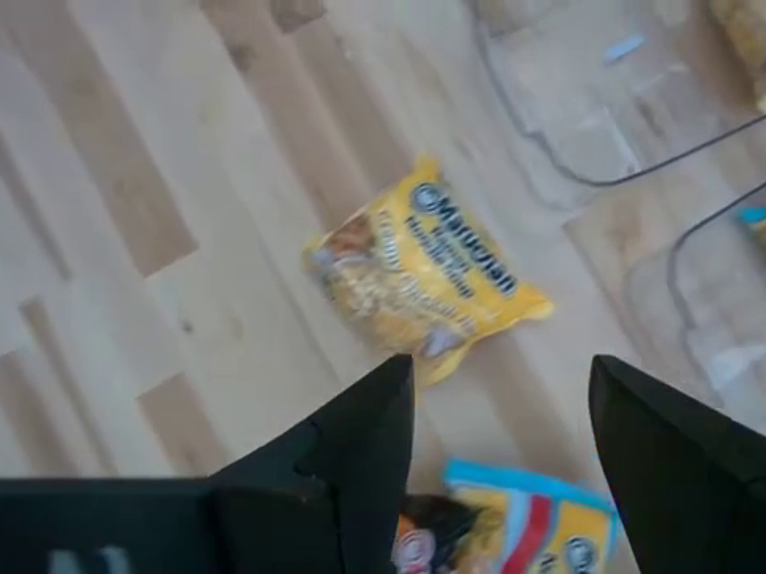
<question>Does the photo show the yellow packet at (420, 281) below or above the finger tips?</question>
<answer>above</answer>
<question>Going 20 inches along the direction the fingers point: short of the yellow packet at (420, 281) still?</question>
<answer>no</answer>
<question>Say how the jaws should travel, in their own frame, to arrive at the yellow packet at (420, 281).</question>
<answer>left: 3.5 centimeters, then down: 6.0 centimeters, then forward: 23.2 centimeters</answer>
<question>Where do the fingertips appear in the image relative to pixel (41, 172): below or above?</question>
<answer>below</answer>
